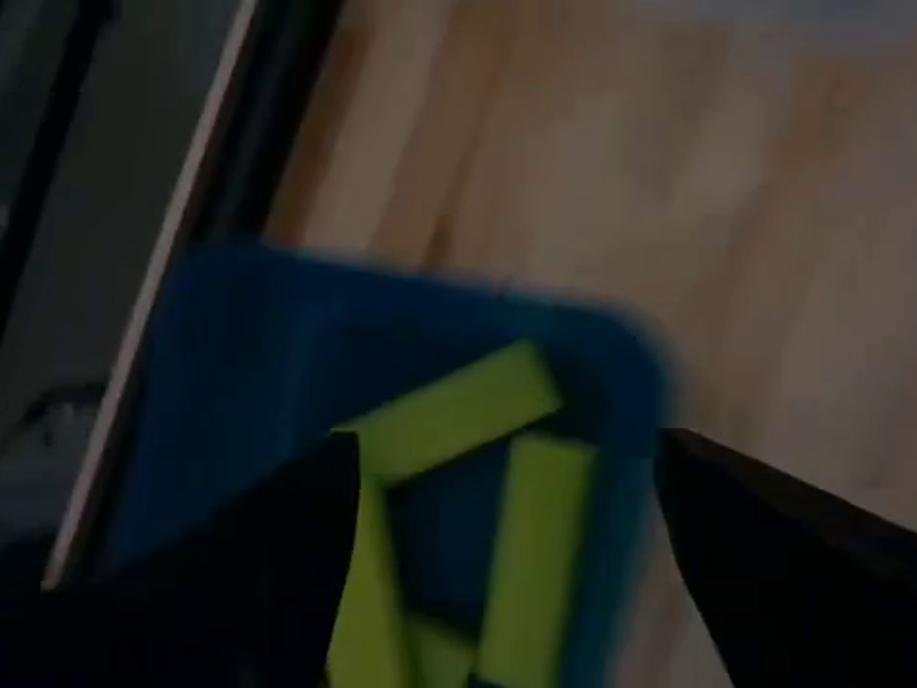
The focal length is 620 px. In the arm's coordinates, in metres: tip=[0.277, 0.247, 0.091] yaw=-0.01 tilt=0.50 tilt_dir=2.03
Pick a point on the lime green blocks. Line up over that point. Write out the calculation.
Lime green blocks: pixel (457, 409)
Where the gripper would land: (546, 442)
Error right in the image ≈ -0.027 m
Error up in the image ≈ 0.009 m
Image right, in the arm's axes = (cos(yaw), sin(yaw)) = (cos(-0.01), sin(-0.01)) = (1.000, -0.010)
Image up, in the arm's axes = (-sin(yaw), cos(yaw)) = (0.010, 1.000)
Move = error right * image right + error up * image up = -0.027 * (1.000, -0.010) + 0.009 * (0.010, 1.000) = (-0.027, 0.009) m
Goal = tip + move = (0.277, 0.247) + (-0.027, 0.009) = (0.250, 0.256) m
Length of the move = sqrt((-0.027)^2 + 0.009^2) = 0.028 m
Already lined up (within 0.02 m)? 0.028 >= 0.02, so no
